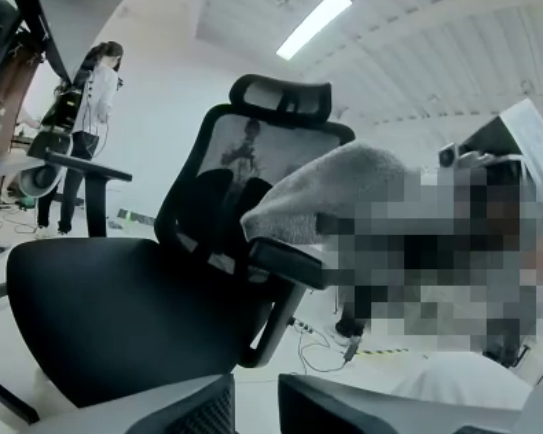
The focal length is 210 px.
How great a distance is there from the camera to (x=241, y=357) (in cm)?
32.8

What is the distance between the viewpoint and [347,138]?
0.58 m

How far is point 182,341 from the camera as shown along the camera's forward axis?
0.26m

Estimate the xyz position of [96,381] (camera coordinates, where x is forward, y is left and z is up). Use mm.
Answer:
(136, 196, -170)

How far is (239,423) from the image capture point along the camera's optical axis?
1.732 ft

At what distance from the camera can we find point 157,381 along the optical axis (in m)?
0.18

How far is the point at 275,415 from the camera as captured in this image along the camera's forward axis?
0.61m

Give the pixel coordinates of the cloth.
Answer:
[334, 194]

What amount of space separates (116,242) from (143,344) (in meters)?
0.34

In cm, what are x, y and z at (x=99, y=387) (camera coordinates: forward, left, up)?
(13.2, 19.0, -17.5)

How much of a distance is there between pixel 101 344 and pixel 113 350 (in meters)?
0.02

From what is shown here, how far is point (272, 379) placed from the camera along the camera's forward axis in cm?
83.5

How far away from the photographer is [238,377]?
0.78m
